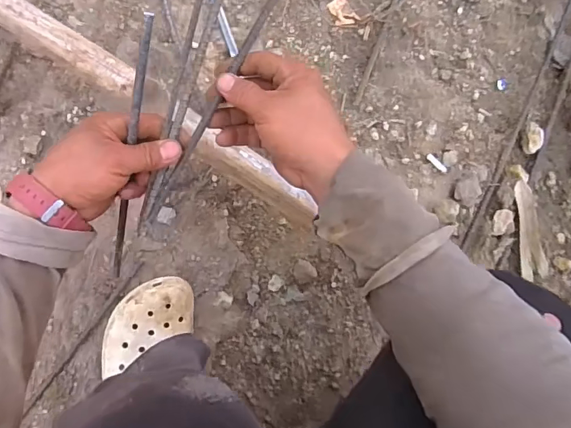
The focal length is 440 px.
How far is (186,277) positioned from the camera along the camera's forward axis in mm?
605

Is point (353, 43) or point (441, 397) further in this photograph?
point (353, 43)

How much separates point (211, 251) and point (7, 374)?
1.080ft

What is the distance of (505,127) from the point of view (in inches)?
29.83

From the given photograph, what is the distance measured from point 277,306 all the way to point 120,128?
1.282 ft

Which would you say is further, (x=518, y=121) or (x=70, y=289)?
(x=518, y=121)

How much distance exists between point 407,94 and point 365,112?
81mm

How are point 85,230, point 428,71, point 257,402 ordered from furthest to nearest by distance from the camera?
point 428,71 → point 257,402 → point 85,230

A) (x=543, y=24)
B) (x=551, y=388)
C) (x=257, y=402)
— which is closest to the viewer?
(x=551, y=388)

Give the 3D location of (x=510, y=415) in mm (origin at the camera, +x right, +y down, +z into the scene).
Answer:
(131, 118, 297)

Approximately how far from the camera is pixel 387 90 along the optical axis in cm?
69.6

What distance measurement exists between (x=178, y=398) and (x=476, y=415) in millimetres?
201

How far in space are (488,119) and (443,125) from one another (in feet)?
0.28

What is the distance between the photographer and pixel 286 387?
653mm

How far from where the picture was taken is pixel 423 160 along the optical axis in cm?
71.5

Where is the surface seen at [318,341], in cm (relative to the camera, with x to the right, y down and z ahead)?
(4.3, 18.3, 67.8)

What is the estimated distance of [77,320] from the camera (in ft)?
1.82

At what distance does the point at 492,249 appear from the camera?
73.5 cm

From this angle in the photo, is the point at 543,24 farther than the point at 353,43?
Yes

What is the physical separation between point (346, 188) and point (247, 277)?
35.9 centimetres

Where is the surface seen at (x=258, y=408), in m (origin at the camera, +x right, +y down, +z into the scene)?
(-0.042, 0.266, 0.641)

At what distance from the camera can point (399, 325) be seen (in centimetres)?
33.7

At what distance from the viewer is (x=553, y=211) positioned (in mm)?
778
